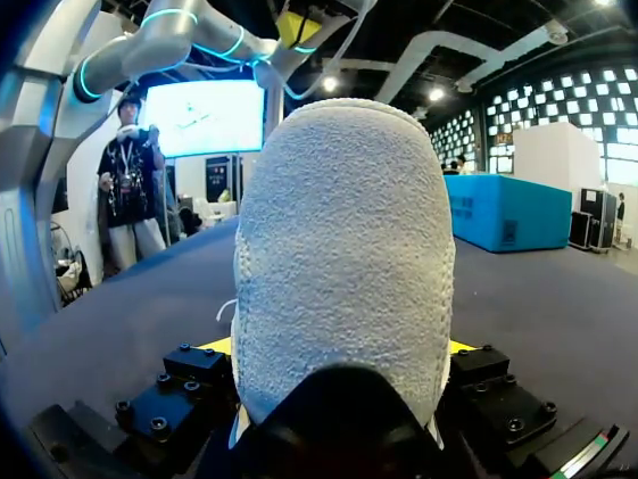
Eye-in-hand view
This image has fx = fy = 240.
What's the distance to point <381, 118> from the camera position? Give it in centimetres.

6.5 cm

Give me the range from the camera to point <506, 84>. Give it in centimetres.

366.6 cm

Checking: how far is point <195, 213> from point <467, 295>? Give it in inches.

166.4 in

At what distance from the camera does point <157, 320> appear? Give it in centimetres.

17.6 cm

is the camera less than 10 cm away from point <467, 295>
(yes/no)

no

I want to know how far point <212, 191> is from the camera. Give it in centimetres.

419.6 cm

